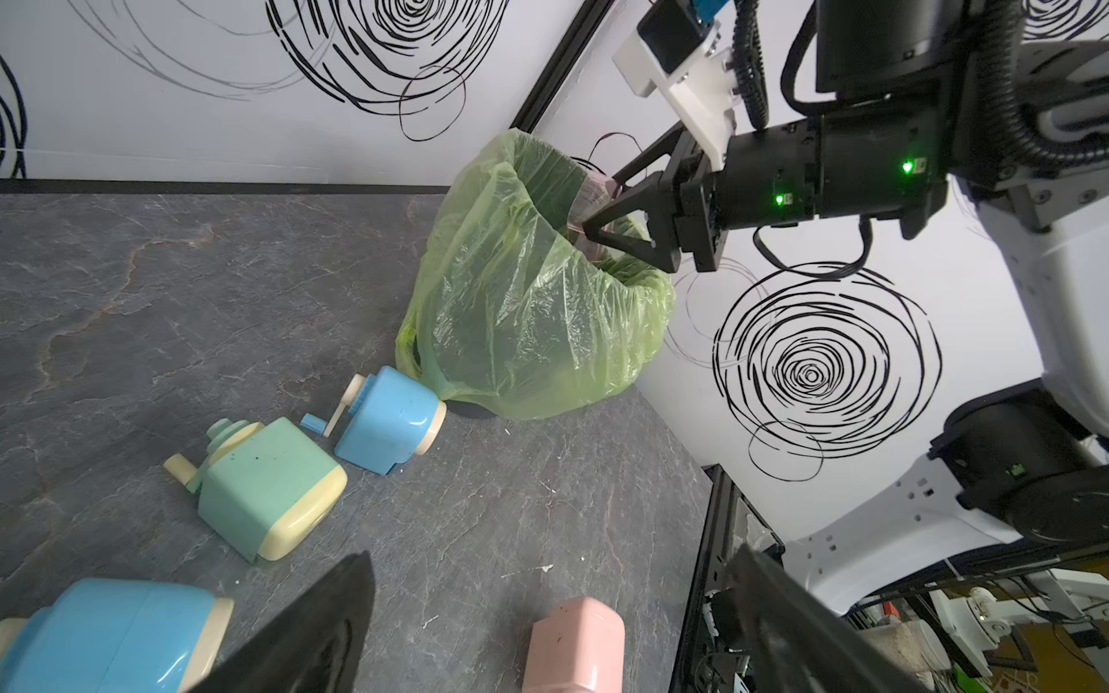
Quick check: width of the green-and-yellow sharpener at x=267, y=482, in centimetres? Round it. Approximately 9 centimetres
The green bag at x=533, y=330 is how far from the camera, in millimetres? Approximately 295 millimetres
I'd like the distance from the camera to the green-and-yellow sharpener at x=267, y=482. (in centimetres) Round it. Approximately 24 centimetres
